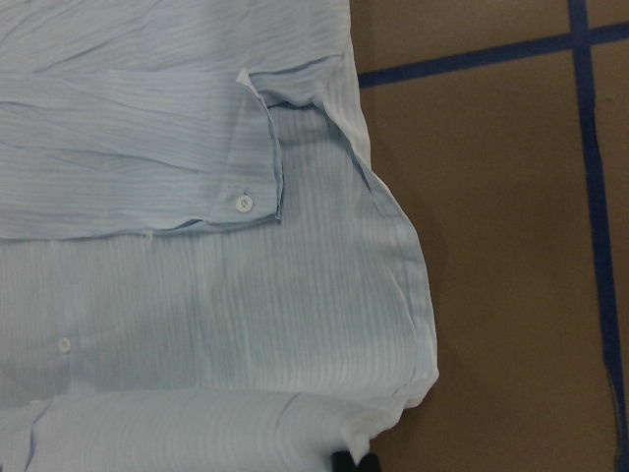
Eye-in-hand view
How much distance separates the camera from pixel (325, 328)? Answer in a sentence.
Measured from the camera, pixel (325, 328) is 12.3 inches away.

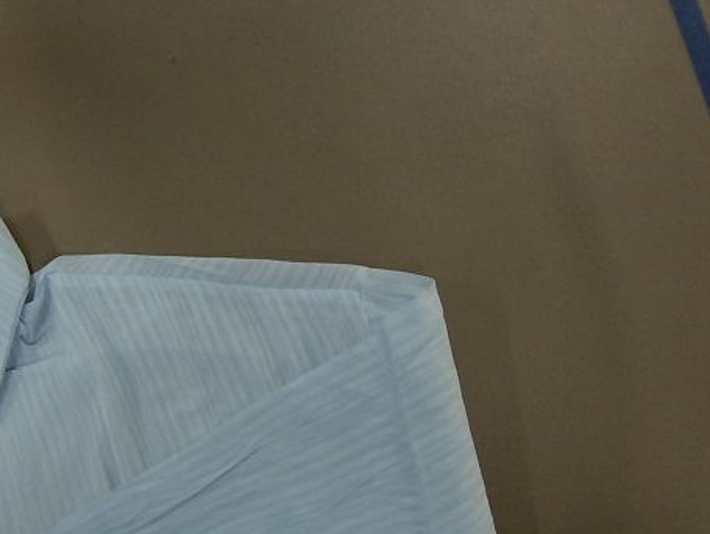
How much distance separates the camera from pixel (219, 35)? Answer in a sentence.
Measured from the camera, pixel (219, 35) is 12.9 inches away.

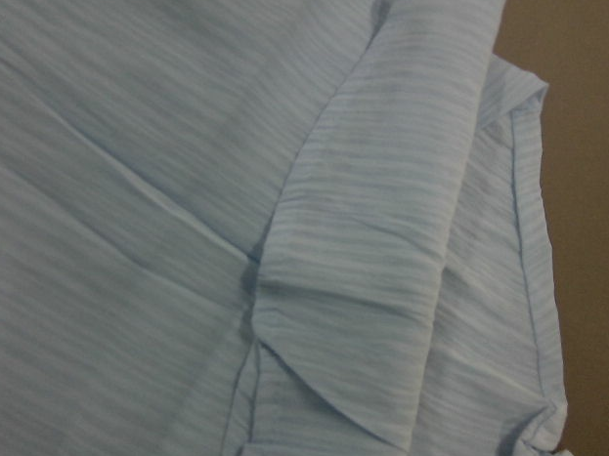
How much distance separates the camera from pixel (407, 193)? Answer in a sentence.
Measured from the camera, pixel (407, 193) is 7.0 inches away.

